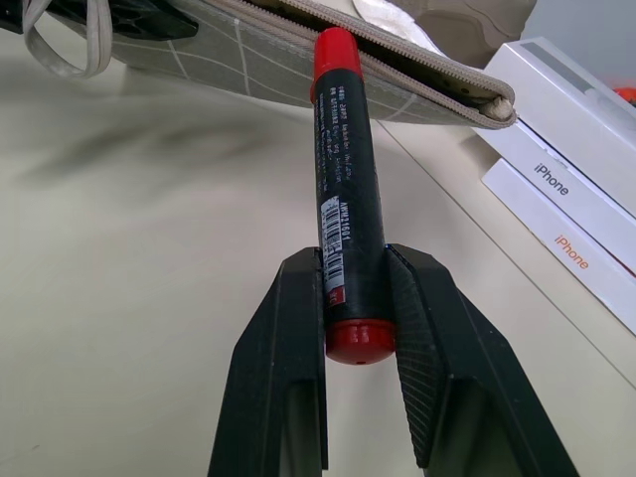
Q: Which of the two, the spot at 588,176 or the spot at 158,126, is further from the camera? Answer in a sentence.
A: For the spot at 588,176 versus the spot at 158,126, the deeper object is the spot at 588,176.
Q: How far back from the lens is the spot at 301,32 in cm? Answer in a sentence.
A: The distance from the camera to the spot at 301,32 is 15.4 cm.
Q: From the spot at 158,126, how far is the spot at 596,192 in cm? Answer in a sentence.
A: The straight-line distance between the spot at 158,126 and the spot at 596,192 is 29.4 cm.
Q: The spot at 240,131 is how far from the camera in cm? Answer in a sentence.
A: The estimated depth of the spot at 240,131 from the camera is 25.0 cm.
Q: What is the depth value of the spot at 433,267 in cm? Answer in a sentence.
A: Looking through the camera, the spot at 433,267 is about 7.9 cm away.
